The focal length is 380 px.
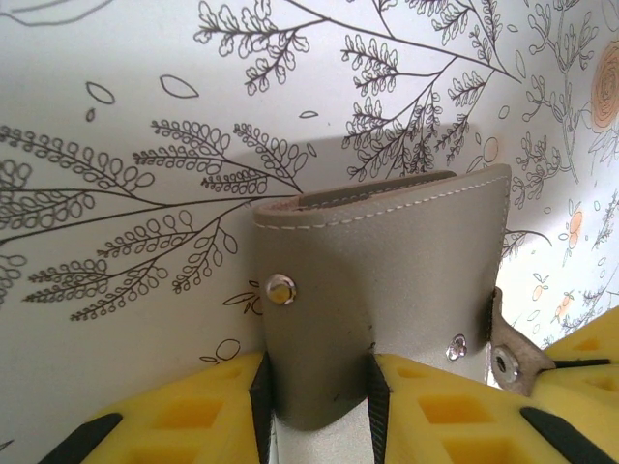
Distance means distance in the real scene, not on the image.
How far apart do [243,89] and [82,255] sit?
0.144 ft

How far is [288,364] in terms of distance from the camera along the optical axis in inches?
3.27

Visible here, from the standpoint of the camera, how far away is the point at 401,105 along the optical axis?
4.04 inches

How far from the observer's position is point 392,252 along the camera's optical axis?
86 millimetres

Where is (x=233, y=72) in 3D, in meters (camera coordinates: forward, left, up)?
(0.075, 0.016, 0.032)

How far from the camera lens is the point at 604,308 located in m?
0.25

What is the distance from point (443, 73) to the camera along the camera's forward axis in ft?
0.36

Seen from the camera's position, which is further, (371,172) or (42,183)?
(371,172)

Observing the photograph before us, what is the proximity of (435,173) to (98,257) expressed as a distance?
9.1 cm

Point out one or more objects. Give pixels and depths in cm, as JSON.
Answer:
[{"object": "card holder", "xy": [387, 281], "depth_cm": 8.7}]

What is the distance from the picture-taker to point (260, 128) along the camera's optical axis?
0.08 metres

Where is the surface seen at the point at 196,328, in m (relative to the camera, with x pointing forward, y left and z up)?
(0.083, 0.026, -0.021)

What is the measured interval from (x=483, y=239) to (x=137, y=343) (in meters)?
0.09

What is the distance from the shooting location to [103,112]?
0.06m

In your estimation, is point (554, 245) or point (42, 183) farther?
point (554, 245)

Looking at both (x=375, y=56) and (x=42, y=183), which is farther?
(x=375, y=56)

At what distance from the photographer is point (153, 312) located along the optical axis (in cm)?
7.6

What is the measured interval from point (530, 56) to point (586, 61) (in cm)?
4.6
